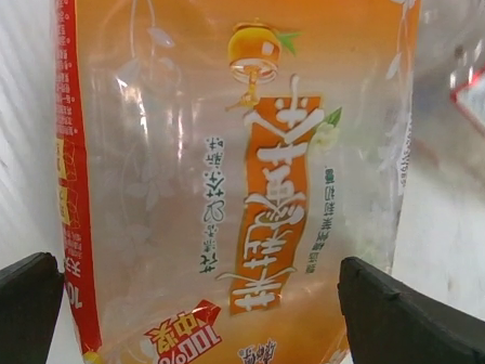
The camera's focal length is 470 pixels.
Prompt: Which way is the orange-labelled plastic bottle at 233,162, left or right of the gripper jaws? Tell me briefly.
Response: Looks like right.

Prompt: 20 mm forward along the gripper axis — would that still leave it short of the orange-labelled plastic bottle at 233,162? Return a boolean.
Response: False

